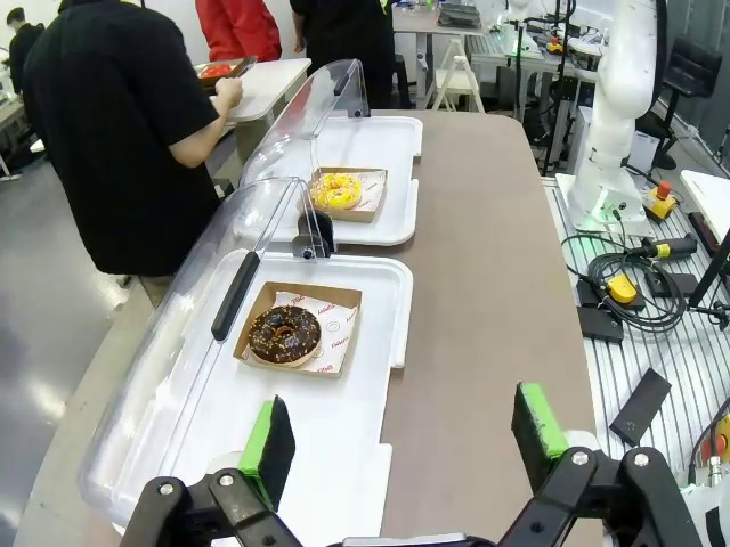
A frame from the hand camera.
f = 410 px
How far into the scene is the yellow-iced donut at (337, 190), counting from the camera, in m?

0.716 metres

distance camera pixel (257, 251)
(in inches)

15.1 inches

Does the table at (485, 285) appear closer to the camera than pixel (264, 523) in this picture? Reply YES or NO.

NO

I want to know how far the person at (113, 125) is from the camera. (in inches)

21.2 inches

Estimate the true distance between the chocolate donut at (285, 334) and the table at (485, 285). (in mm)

295 millimetres

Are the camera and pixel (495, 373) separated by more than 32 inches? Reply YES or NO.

NO

